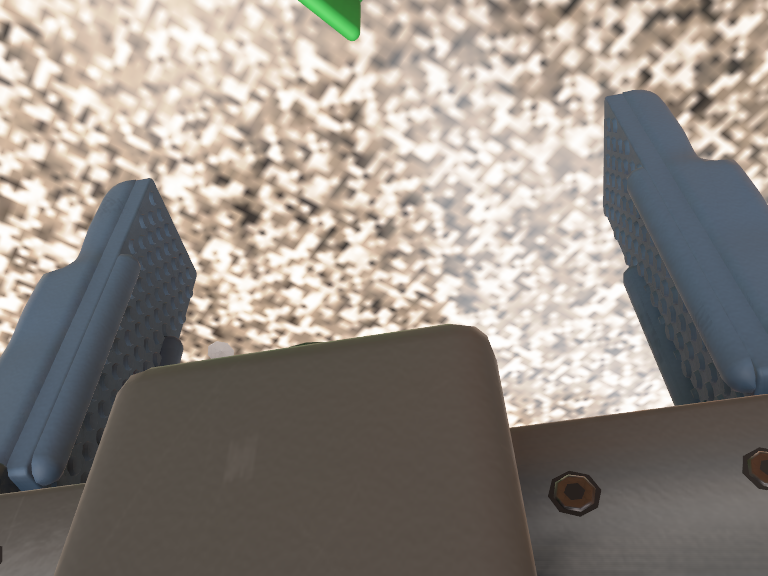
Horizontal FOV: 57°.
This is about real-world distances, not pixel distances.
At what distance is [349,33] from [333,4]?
11 millimetres

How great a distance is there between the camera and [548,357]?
0.423m

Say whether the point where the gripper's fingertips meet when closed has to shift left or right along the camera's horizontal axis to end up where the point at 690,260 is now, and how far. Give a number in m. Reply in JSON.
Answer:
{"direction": "right", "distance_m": 0.045}

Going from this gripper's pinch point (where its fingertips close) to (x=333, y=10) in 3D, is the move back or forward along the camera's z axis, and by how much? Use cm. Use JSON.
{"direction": "forward", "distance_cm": 9.3}

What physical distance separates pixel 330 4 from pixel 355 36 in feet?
0.045

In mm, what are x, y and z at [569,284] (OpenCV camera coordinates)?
(100, -2, 385)

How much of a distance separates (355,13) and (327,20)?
17mm

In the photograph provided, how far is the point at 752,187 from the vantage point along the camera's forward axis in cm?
11.2

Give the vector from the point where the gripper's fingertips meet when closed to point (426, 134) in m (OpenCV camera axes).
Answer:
(0.020, -0.049, 0.167)

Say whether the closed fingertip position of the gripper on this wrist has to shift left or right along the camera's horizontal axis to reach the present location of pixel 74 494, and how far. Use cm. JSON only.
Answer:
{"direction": "left", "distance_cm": 3.4}

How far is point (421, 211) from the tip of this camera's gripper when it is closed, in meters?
0.197

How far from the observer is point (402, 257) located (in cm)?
37.1

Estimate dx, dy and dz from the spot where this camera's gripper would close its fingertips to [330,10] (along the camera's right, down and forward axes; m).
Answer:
(-0.018, -0.076, 0.092)

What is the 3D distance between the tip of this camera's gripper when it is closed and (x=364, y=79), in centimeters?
16.5

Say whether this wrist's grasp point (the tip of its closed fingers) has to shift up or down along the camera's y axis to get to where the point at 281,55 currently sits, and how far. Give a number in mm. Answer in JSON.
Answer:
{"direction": "up", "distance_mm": 76}

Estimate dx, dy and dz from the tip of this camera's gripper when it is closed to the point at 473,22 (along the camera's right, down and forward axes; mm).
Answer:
(37, -87, 134)

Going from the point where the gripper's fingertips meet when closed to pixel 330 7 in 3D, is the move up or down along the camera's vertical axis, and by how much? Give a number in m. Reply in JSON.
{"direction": "up", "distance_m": 0.077}

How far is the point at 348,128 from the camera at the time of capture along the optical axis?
1.055 ft

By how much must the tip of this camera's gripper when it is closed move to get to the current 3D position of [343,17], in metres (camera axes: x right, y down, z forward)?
(-0.014, -0.074, 0.095)

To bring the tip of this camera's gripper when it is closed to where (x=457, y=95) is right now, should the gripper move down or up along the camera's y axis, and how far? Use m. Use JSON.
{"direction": "up", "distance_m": 0.063}
